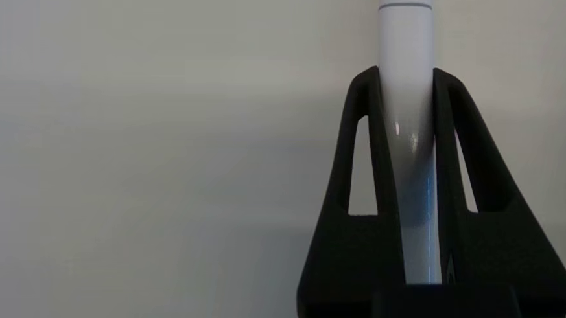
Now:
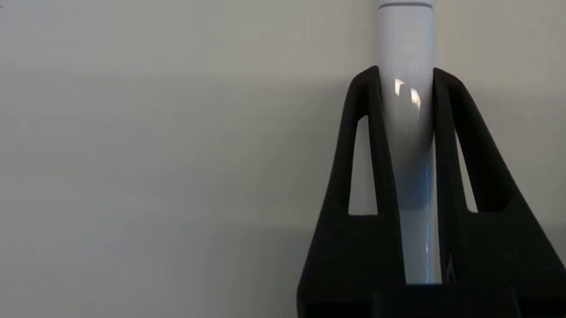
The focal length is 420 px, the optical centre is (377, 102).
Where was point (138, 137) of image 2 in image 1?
[184, 92]
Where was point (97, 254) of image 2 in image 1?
[148, 192]
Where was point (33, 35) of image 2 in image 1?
[94, 5]
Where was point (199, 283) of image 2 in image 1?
[236, 216]
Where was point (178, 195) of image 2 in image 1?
[218, 141]
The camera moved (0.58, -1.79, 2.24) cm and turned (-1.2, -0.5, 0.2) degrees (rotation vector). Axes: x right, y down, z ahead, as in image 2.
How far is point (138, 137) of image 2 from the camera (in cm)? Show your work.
Match in image 1: (184, 92)
Lens distortion: small
Corrected for the turn = (184, 92) rotated by (1.2, 0.5, -0.2) degrees = (188, 84)
Shift in y = 84 - 137 = -53 px
Pixels from centre = 84 - 102 = -18 px
Depth = (focal length * move down - pixels from centre * move ahead) / shift = (420 * (-1.79) - (-18) * 2.24) / (-53) = (-751.8 - (-40.32)) / (-53) = -711.48 / (-53) = 13.4 cm
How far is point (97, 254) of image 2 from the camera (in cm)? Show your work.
Match in image 1: (148, 192)
Lens distortion: small
Corrected for the turn = (148, 192) rotated by (1.2, 0.5, -0.2) degrees = (154, 183)
Shift in y = 183 - 254 = -71 px
Pixels from centre = 183 - 102 = 81 px
Depth = (focal length * move down - pixels from centre * move ahead) / shift = (420 * (-1.79) - 81 * 2.24) / (-71) = (-751.8 - 181.44) / (-71) = -933.24 / (-71) = 13.1 cm
